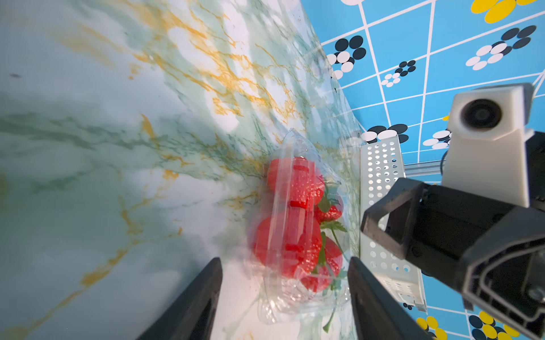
Q: Does the strawberry at (x=301, y=240) sit on the left-hand side of the gripper in this picture? Reply YES or NO.
A: NO
Q: What's the range from the camera to the strawberry at (x=301, y=240)?
A: 12.2 cm
